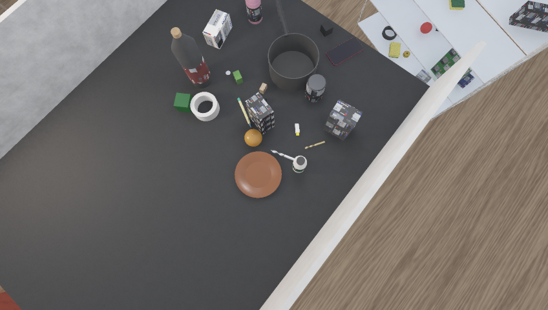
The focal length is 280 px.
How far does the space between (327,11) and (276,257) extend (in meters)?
1.846

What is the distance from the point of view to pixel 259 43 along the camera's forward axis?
1225 millimetres

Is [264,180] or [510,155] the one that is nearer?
[264,180]

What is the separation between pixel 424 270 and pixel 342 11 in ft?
6.126

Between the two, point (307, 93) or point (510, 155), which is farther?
point (510, 155)

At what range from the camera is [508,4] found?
1.190 metres

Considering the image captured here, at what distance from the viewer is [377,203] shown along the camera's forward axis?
1758mm

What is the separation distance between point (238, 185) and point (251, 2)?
74.2 cm

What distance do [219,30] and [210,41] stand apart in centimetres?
7.1

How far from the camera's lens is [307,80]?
3.630 ft

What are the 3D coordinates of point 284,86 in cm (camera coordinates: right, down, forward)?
(4.4, -28.0, 113.9)

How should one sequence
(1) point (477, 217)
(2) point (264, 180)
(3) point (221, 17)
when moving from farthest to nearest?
1. (1) point (477, 217)
2. (3) point (221, 17)
3. (2) point (264, 180)

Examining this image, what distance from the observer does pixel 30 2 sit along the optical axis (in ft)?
2.878

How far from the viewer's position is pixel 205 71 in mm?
1095

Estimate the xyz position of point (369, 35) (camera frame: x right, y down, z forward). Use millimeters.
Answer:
(696, -870, 2024)

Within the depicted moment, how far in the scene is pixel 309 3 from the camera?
2107mm

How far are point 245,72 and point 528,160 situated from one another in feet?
6.291

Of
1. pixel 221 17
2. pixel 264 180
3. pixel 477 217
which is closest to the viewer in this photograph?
pixel 264 180

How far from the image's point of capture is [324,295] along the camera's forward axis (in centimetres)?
164.4

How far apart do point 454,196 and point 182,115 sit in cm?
169.5

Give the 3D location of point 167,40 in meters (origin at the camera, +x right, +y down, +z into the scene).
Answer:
(-0.475, -0.513, 1.240)

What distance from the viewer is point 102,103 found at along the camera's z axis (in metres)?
1.177

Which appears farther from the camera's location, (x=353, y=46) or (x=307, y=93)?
(x=353, y=46)
